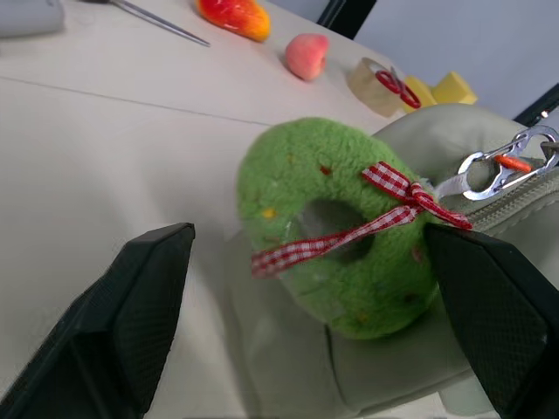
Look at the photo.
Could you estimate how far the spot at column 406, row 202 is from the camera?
Somewhere near 9.7 centimeters.
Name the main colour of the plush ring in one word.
Green
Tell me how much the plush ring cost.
Can't tell from the photo.
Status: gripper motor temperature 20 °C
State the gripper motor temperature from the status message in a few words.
20 °C
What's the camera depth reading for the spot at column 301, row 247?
I'd estimate 10.2 centimeters.
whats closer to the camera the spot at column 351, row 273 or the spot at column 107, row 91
The spot at column 351, row 273 sits closer.
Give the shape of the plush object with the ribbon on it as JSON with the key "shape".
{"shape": "ring"}
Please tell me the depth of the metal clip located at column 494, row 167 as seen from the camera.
11.5 centimeters.
